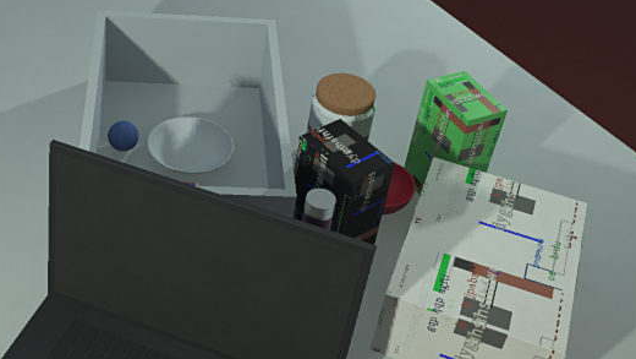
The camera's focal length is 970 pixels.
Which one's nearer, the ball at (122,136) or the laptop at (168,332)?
the laptop
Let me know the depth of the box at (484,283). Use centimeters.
110.9 centimeters
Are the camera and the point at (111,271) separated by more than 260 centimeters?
no
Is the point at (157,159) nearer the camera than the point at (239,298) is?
no
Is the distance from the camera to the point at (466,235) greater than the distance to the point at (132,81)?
no
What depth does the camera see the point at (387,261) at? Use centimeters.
125.2 centimeters
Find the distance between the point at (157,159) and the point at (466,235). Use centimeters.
42.5 centimeters
